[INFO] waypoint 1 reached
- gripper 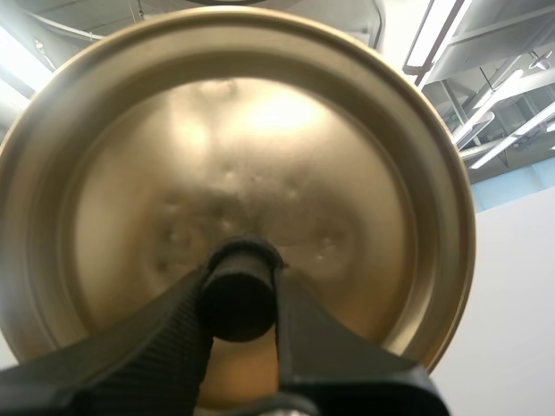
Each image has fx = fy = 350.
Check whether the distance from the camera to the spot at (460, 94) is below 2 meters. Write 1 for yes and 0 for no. 0
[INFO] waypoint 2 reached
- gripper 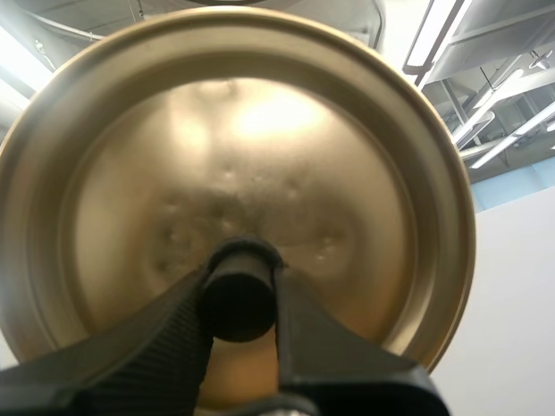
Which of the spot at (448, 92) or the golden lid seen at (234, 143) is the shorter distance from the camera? The golden lid seen at (234, 143)
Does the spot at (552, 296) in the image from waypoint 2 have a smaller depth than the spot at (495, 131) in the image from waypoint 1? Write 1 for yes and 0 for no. 1
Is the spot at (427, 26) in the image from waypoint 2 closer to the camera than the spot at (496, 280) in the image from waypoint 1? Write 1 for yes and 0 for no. 0
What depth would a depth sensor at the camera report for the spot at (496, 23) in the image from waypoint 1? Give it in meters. About 2.15 meters
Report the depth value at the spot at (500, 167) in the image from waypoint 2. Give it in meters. About 4.77 meters
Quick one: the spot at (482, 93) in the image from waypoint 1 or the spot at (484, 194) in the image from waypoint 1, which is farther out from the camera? The spot at (484, 194) in the image from waypoint 1
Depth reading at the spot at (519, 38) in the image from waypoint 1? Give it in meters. About 2.39 meters
